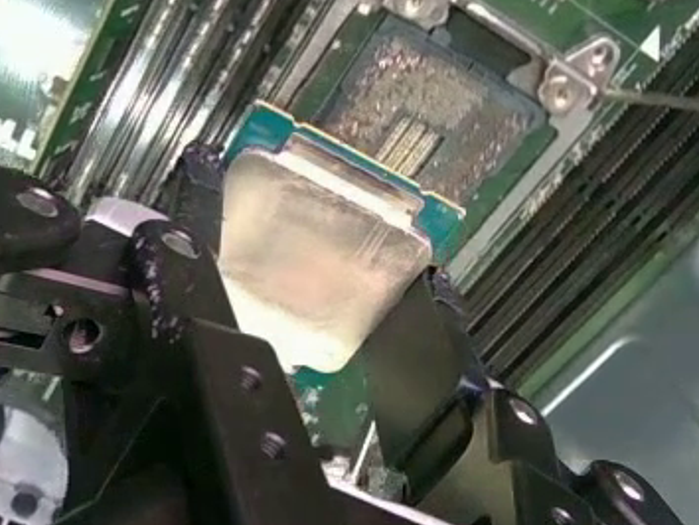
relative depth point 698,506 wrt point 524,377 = -59 millimeters.
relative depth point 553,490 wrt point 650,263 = -144 millimeters.
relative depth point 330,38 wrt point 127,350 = 95 millimeters.
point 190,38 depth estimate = 194 millimeters.
